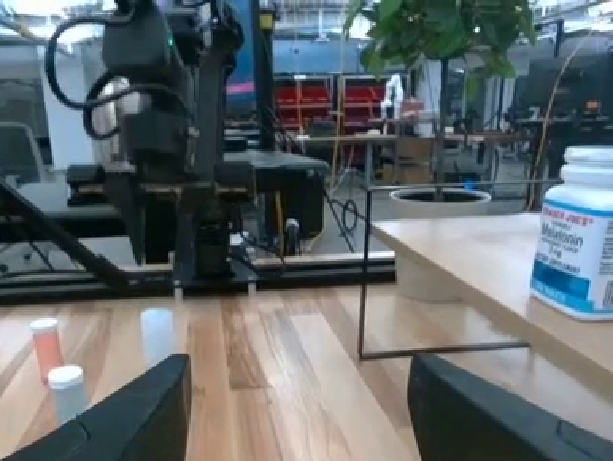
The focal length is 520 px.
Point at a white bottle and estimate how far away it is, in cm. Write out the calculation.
Position in the image: (602, 213)
Endpoints: (588, 318), (612, 146)
Apparent size = sqrt((612 - 588)^2 + (318 - 146)^2) = 174 px
Actual size ≈ 8.5 cm
Depth = focal length * actual size / apparent size = 520 * 8.5 / 174 = 25.4 cm
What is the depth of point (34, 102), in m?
3.842
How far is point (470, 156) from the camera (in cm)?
396.0
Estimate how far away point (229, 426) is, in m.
0.442
